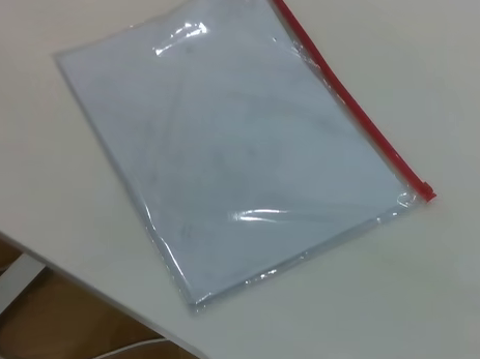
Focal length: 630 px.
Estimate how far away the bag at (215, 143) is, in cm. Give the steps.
Actual span: about 23.1 cm
Edges: (128, 191), (336, 77)
Apparent span = sqrt((336 - 128)^2 + (191 - 77)^2) = 237 px
Distance = focal length * actual span / apparent span = 630 * 23.1 / 237 = 61.4 cm
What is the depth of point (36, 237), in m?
0.529
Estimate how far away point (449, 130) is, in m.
0.596
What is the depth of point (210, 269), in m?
0.516
